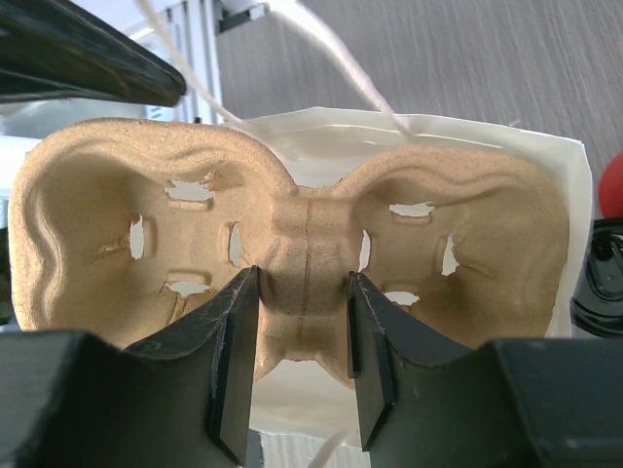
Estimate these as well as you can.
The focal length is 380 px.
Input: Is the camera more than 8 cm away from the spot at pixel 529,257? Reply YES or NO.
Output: YES.
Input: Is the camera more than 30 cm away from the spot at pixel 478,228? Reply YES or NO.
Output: NO.
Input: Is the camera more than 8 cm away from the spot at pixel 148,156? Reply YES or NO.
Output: YES.
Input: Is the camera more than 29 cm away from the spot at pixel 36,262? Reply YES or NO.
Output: NO.
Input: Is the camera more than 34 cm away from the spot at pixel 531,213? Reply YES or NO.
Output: NO.
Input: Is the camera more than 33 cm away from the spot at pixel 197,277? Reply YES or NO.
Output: NO.
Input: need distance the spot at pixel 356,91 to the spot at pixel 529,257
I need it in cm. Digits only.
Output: 34.5
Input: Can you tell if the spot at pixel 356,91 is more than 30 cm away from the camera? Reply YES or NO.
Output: YES.
